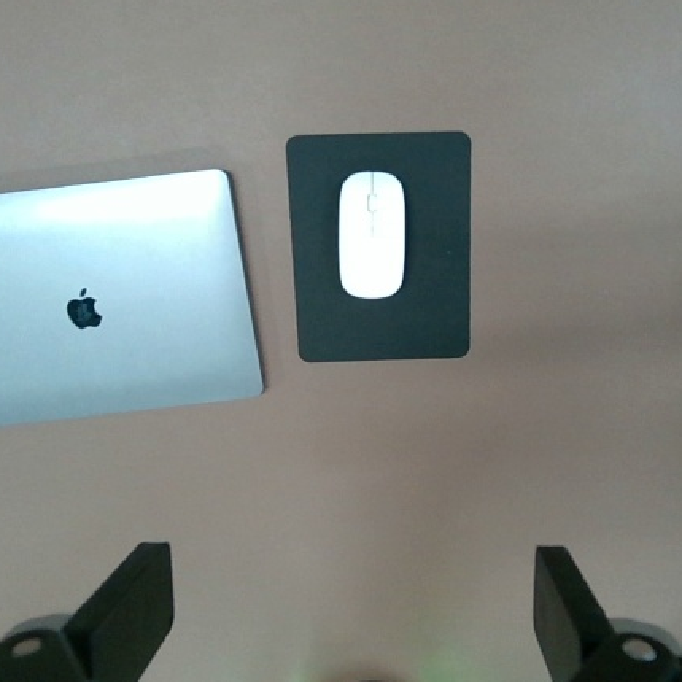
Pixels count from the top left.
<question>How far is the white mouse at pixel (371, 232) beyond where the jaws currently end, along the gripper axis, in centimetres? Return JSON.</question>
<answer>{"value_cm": 38.9}</answer>
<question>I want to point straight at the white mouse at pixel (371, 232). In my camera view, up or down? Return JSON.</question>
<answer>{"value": "up"}</answer>
